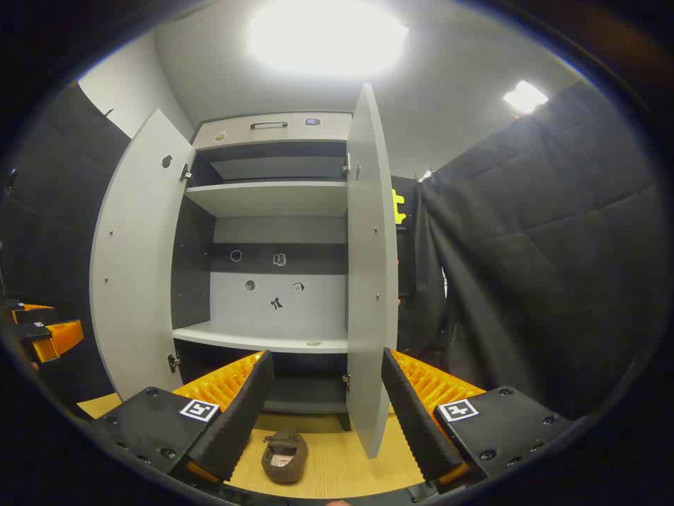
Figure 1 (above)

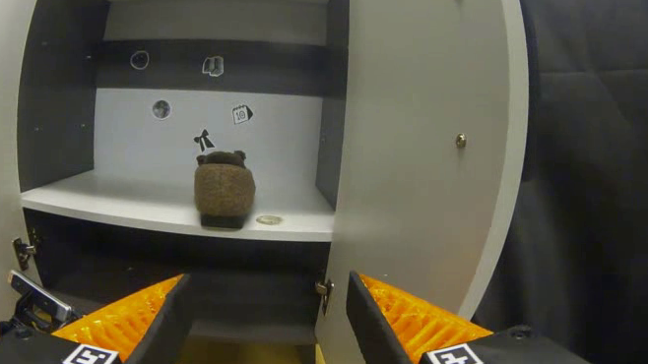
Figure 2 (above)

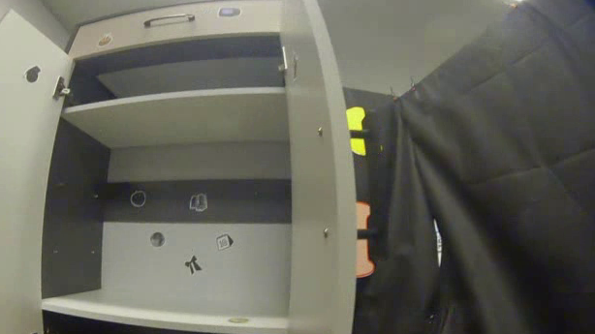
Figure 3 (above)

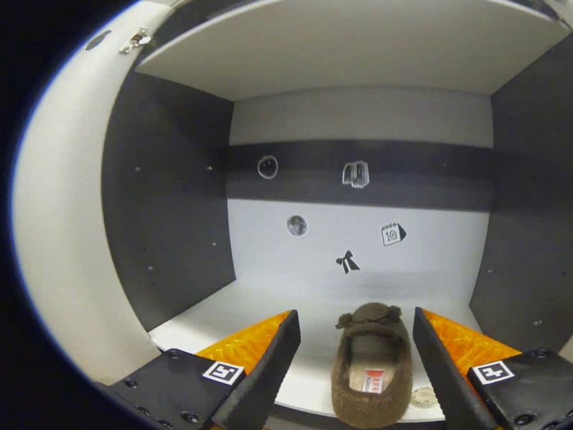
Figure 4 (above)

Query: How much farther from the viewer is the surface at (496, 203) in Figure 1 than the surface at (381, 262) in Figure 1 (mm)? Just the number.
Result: 523
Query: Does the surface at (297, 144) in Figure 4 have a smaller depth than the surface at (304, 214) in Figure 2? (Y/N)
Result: Y.
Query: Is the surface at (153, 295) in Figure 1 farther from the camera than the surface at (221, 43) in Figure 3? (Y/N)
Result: N.
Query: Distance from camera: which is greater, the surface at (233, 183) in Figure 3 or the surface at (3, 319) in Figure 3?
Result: surface at (233, 183) in Figure 3
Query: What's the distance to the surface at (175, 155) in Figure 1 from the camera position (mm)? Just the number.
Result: 436
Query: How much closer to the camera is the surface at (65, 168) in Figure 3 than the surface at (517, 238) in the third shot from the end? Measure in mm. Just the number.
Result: 307
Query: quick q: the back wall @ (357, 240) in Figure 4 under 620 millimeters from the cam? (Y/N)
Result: Y.
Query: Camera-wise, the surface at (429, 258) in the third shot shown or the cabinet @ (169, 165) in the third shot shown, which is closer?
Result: cabinet @ (169, 165) in the third shot shown
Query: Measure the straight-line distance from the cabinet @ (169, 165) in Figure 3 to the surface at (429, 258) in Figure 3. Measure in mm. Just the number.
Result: 977
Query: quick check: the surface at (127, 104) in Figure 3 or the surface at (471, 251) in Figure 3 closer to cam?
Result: surface at (127, 104) in Figure 3
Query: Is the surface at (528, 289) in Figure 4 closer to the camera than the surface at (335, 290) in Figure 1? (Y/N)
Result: Y.
